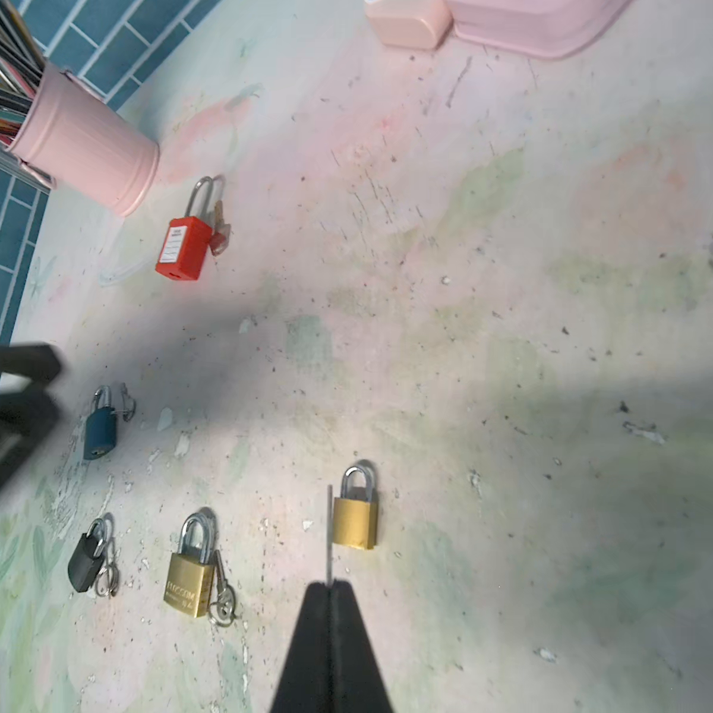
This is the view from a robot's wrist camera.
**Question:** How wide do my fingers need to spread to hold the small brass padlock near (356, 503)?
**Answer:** About 0.8 inches.

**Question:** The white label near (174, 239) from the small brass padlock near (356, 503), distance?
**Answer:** 10.4 inches or so.

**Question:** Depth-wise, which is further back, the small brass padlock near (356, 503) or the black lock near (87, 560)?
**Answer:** The black lock is the more distant one.

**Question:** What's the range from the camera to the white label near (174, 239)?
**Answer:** Its depth is about 13.4 inches.

